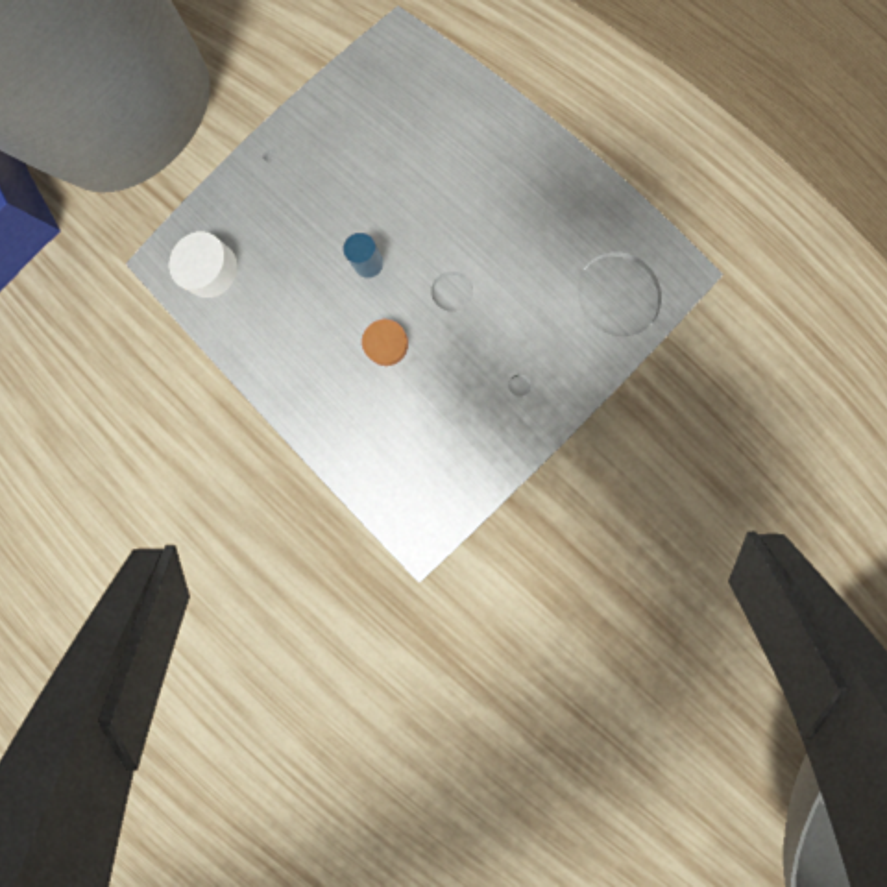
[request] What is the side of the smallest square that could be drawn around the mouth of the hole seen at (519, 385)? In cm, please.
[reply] 0.9 cm
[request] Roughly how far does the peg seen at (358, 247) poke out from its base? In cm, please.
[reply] 2.1 cm
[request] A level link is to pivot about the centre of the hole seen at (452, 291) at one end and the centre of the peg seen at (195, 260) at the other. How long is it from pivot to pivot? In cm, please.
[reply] 10.6 cm
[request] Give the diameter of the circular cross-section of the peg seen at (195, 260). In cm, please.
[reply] 2.5 cm
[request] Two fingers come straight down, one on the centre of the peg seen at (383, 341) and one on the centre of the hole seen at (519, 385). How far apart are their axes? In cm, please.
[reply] 5.6 cm
